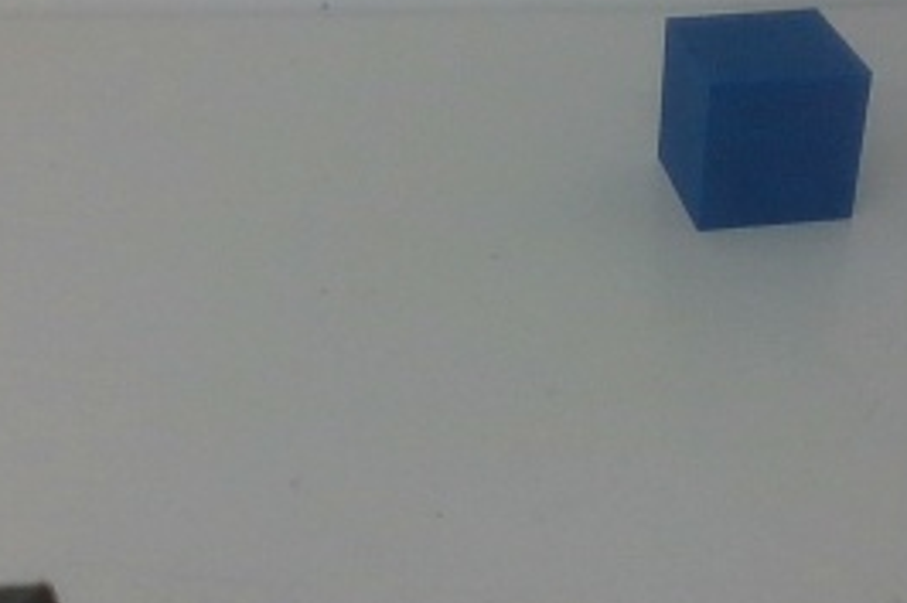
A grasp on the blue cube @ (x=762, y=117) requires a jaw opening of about 2.6 in.
